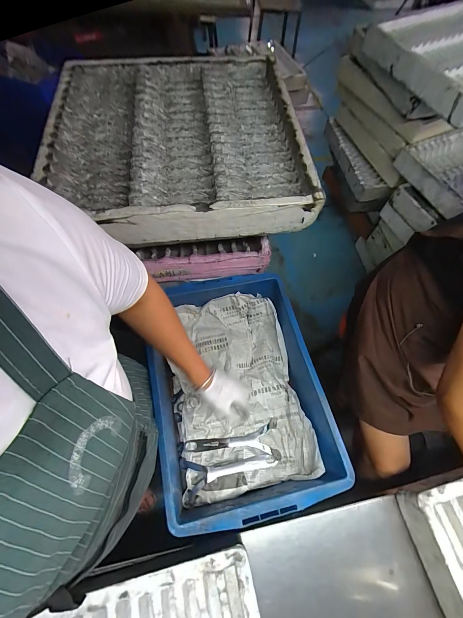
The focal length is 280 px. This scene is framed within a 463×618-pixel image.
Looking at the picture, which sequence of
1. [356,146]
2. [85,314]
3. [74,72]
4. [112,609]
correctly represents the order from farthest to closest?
[356,146] > [74,72] > [112,609] > [85,314]

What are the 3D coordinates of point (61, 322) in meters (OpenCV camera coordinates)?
(-0.130, 0.010, 0.213)

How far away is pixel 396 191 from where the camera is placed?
1153 millimetres

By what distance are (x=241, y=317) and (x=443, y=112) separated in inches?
37.89

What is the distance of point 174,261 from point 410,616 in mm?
844

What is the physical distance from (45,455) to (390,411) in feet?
2.62

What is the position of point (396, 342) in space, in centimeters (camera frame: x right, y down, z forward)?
(41.3, 8.4, 69.8)

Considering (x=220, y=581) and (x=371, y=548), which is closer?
(x=220, y=581)

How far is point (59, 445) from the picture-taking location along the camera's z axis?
21.2cm

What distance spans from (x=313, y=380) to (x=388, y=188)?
1.11 m

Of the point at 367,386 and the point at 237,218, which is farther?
the point at 367,386

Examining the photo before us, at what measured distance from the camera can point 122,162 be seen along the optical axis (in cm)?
59.4

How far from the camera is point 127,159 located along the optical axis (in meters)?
0.59

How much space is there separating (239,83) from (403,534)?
1.11 meters

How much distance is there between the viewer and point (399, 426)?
75.7cm

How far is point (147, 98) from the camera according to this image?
2.141 feet

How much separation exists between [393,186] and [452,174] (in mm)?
261

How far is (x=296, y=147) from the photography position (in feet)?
1.98

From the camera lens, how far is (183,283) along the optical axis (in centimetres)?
70.8

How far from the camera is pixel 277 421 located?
0.68m

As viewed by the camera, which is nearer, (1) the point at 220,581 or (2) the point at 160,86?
(1) the point at 220,581

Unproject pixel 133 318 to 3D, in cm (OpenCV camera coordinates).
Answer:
(-15.3, 1.4, 43.5)

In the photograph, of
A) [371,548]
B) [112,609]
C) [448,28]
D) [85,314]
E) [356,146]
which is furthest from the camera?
[356,146]
